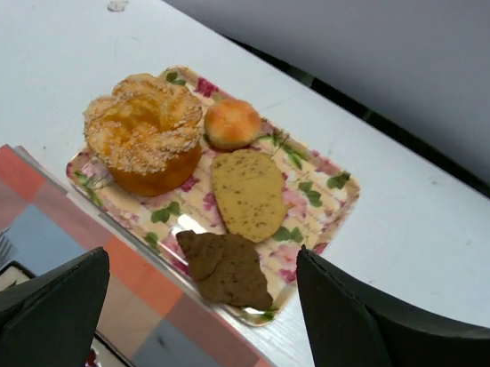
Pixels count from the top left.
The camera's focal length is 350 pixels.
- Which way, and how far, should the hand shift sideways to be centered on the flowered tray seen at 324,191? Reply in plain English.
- The side-to-side move that centers the gripper on the flowered tray seen at 324,191 is 13.2 cm right.
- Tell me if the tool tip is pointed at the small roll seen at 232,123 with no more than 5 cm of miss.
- no
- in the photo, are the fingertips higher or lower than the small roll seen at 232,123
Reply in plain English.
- In the photo, the fingertips appear lower than the small roll seen at 232,123.
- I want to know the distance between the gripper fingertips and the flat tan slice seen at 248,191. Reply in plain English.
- The straight-line distance between the gripper tips and the flat tan slice seen at 248,191 is 24.5 cm.
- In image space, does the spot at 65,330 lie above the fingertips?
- No.
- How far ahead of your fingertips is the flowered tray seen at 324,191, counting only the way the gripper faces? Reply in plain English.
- The approach-axis offset between the TCP and the flowered tray seen at 324,191 is 20.7 cm.
